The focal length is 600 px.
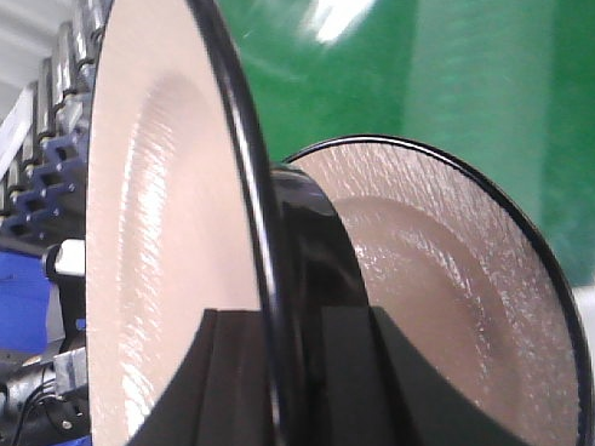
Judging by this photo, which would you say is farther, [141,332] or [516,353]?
[141,332]

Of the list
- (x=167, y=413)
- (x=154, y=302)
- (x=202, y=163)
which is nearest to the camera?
(x=167, y=413)

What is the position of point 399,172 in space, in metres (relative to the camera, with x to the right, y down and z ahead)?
(0.041, -0.020, 0.240)

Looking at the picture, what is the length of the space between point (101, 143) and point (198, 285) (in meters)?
0.080

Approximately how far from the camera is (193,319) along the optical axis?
21.0cm

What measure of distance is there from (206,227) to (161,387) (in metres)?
0.065

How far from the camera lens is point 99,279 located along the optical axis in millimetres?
261

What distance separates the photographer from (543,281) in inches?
7.98

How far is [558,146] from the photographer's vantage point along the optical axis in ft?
1.583

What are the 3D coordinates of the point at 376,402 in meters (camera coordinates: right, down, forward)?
(0.011, 0.025, 0.084)

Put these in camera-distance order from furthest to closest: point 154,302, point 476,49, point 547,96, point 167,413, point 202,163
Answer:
point 476,49, point 547,96, point 154,302, point 202,163, point 167,413

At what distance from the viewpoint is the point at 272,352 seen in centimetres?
8.9

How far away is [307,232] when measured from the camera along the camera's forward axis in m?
0.126

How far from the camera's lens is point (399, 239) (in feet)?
0.818

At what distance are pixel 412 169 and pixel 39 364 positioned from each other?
1.132 feet

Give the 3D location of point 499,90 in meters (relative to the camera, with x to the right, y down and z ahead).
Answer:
(0.184, -0.121, 0.544)

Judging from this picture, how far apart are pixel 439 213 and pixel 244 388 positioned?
16.1 centimetres

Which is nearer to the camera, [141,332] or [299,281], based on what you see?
[299,281]

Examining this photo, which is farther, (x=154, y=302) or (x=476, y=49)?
(x=476, y=49)

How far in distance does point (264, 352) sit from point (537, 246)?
140 mm

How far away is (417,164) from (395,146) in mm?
12

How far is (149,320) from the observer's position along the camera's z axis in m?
0.245

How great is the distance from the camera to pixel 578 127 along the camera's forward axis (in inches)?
18.62
